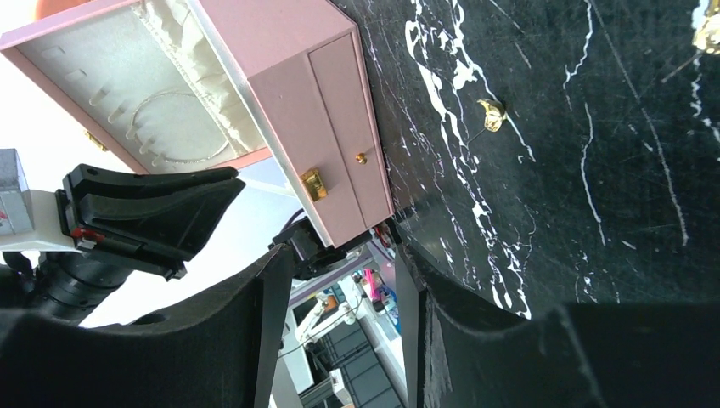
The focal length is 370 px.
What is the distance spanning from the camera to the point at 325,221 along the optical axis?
35.7 centimetres

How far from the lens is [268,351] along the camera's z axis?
10.8 centimetres

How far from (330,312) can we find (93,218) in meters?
1.41

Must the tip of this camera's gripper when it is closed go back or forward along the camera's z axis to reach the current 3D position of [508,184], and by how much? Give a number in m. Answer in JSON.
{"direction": "forward", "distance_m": 0.021}

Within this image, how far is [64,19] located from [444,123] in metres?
0.34

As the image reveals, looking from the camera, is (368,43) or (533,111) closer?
(533,111)

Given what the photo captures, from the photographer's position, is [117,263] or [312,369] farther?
[312,369]

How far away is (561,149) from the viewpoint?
0.414 ft

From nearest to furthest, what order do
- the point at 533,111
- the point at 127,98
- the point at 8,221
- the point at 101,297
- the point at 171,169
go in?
the point at 533,111
the point at 8,221
the point at 101,297
the point at 127,98
the point at 171,169

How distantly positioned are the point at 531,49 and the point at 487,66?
0.03 meters

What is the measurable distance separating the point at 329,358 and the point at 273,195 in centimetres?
236.0

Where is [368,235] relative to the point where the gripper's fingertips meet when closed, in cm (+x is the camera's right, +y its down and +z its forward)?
(1.9, 2.3, 40.0)

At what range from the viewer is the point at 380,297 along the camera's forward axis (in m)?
0.96

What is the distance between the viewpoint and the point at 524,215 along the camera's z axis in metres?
0.17

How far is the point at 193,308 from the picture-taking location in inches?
3.21

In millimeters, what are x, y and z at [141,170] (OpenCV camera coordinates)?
(-277, -47, 462)

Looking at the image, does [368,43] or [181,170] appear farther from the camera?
[181,170]

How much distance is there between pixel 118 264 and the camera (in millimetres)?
280

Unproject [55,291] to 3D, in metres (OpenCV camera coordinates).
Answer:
(-0.238, 0.066, 0.284)

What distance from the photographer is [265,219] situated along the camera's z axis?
0.85m

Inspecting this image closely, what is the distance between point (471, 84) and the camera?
15.5 centimetres

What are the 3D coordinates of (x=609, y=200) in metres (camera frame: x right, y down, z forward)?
(0.081, -0.002, 0.119)

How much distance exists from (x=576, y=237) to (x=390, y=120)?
0.16m

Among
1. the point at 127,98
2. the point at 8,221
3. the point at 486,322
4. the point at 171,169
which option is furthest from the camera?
the point at 171,169

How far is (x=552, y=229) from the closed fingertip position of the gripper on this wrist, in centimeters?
9.0

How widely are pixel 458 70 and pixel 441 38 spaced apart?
0.01 m

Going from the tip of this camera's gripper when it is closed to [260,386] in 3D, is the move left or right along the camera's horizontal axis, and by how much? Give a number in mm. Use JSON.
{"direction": "left", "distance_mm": 19}
